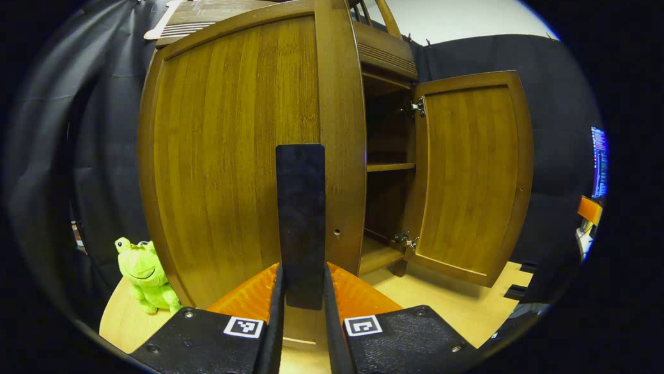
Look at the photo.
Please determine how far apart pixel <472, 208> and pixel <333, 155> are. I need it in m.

0.361 meters

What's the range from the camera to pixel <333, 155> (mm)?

147 millimeters

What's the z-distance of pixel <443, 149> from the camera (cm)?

38.6 centimeters

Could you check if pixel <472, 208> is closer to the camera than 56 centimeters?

yes

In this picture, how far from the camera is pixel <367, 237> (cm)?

67.8 centimeters

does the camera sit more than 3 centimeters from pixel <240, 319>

yes

